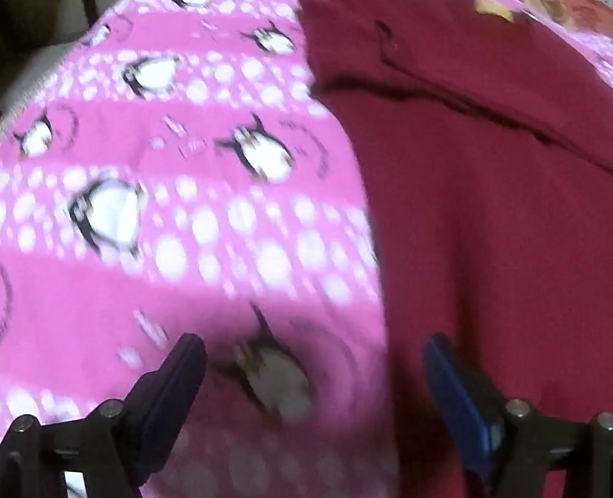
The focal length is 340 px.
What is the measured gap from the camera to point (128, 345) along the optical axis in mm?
148

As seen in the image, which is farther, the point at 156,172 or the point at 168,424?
the point at 156,172

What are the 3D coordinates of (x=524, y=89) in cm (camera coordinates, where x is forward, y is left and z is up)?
(26.3, -21.7, 16.0)

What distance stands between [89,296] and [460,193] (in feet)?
0.756

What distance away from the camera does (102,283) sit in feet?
0.518

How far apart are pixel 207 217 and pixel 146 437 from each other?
0.141 metres

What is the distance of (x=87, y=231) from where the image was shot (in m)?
0.167

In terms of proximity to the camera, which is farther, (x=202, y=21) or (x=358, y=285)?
(x=202, y=21)

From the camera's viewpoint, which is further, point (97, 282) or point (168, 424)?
point (97, 282)

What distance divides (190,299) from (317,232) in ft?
0.260

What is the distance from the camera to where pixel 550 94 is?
0.267 meters

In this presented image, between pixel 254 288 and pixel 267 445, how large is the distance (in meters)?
0.081

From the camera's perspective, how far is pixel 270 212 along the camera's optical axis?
197 millimetres

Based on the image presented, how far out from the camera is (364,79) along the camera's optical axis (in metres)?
0.227

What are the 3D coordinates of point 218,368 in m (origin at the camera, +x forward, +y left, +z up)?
(0.156, 0.044, -0.059)

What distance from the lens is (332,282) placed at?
0.181 metres

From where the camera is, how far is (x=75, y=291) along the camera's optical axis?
0.149 m

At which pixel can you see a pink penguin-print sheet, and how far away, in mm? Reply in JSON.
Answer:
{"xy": [165, 229], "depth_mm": 184}
